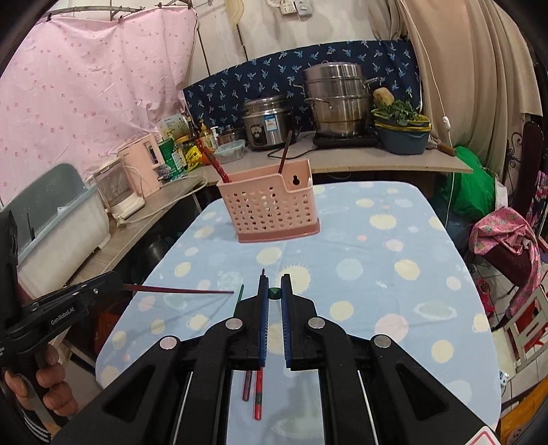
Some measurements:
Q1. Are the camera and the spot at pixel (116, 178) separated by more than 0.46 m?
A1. Yes.

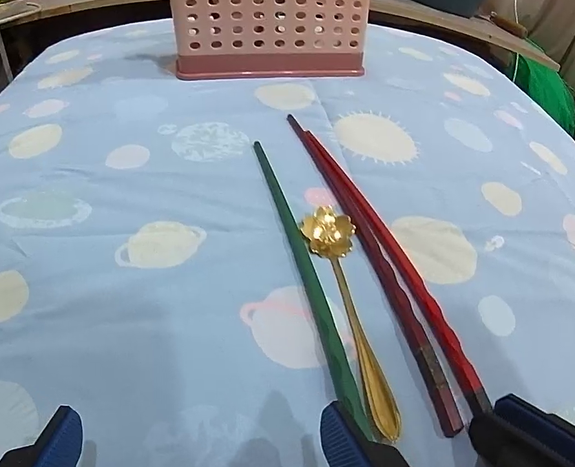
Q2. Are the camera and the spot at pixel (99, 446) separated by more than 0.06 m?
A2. Yes.

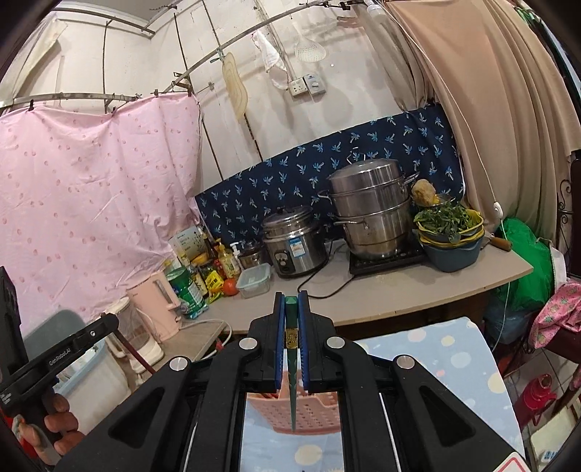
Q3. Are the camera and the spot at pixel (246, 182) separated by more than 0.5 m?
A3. Yes.

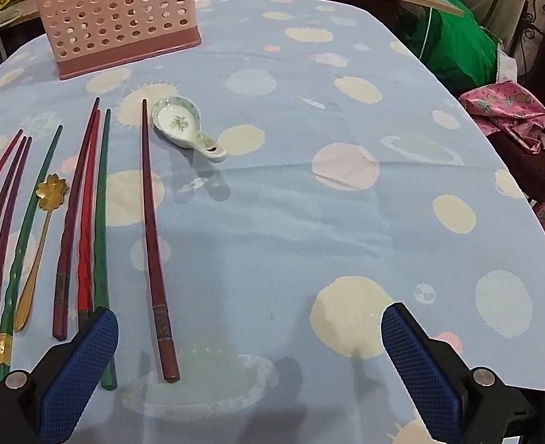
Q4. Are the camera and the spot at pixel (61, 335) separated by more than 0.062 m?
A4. Yes.

